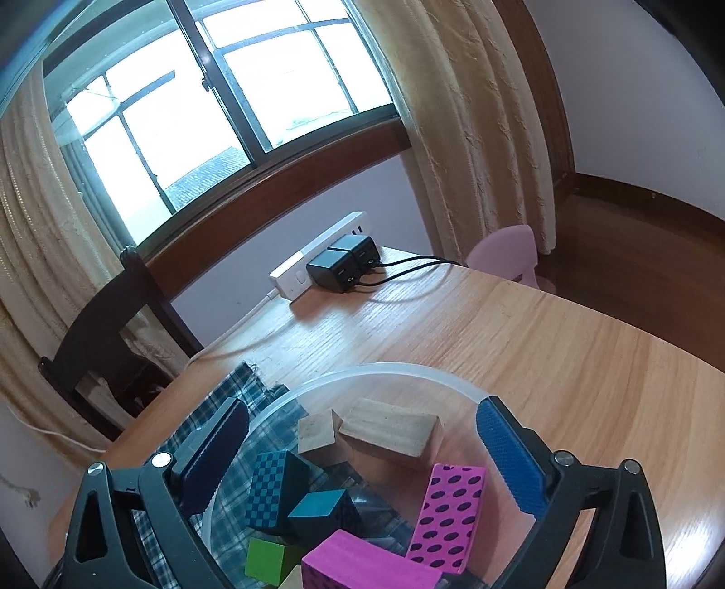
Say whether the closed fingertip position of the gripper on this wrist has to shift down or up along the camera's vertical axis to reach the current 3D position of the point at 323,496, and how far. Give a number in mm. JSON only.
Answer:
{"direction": "down", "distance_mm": 70}

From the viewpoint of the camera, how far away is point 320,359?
28.9 centimetres

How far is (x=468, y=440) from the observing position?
16.4 centimetres

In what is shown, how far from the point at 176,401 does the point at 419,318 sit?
14.50 inches

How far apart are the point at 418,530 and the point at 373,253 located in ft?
1.077

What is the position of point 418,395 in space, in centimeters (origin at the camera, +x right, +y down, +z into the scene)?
(3.7, 5.2, 18.4)

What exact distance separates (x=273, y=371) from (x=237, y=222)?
511mm

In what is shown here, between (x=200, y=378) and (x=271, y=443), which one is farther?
(x=200, y=378)

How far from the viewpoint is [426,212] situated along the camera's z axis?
0.929 meters

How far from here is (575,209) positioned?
1.534 metres

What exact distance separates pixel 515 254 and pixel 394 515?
0.824 metres

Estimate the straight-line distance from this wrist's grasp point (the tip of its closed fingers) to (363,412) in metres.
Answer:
0.058

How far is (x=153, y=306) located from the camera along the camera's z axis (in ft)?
1.405

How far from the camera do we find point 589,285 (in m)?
1.050

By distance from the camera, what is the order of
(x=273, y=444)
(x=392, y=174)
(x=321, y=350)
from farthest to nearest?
(x=392, y=174), (x=321, y=350), (x=273, y=444)

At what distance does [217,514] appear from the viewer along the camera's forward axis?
0.178m

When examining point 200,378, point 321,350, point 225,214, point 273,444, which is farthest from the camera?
point 225,214

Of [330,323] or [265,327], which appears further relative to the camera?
[265,327]

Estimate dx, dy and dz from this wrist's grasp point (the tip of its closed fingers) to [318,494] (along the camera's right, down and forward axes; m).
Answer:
(-0.029, 0.072, 0.018)

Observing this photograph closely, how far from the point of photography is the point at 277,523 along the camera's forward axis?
132mm

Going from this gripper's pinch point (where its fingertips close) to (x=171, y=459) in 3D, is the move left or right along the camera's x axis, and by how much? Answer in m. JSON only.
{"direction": "left", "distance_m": 0.058}

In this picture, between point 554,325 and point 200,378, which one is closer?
point 554,325

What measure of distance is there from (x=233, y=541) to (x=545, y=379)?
276 mm

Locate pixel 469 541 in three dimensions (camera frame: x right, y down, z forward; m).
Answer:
(0.051, 0.108, 0.097)

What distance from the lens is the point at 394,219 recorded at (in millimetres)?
881

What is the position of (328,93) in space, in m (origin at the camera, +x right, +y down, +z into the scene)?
(-0.121, -0.760, 0.707)

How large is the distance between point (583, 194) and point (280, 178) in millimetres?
2370
